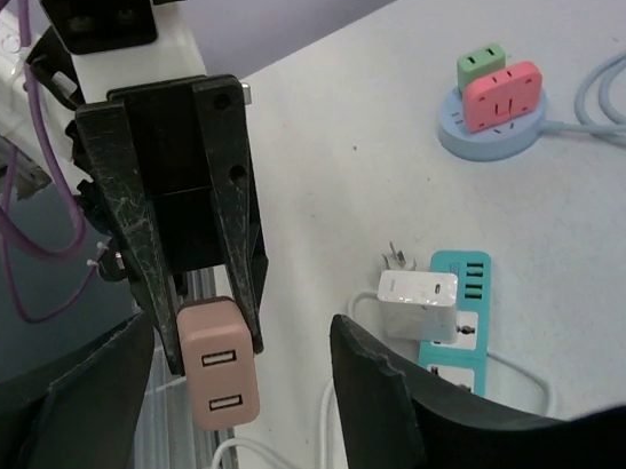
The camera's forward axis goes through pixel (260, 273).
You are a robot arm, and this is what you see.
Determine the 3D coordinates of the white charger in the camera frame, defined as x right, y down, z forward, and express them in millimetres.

(113, 19, 320)

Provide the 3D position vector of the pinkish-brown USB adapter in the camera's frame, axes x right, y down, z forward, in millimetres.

(-16, 23, 162)

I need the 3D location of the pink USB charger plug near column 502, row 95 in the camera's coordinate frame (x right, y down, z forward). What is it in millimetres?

(224, -164, 409)

